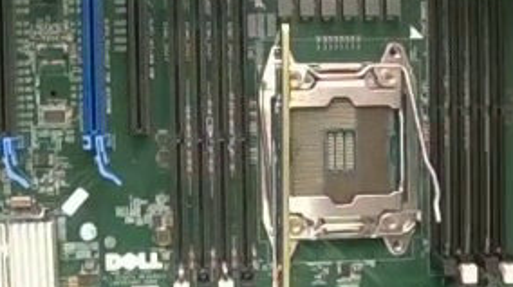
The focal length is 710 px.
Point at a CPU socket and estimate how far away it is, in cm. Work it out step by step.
Position in the image: (353, 166)
Edges: (339, 63), (343, 238)
Apparent size = √((343 − 339)² + (238 − 63)²) = 175 px
Actual size ≈ 8.4 cm
Distance = focal length × actual size ÷ apparent size = 710 × 8.4 ÷ 175 = 34.1 cm
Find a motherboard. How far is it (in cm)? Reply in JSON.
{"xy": [244, 114], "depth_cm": 33.8}
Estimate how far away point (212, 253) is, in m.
0.338
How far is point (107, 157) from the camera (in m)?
0.329
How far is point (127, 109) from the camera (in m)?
0.335
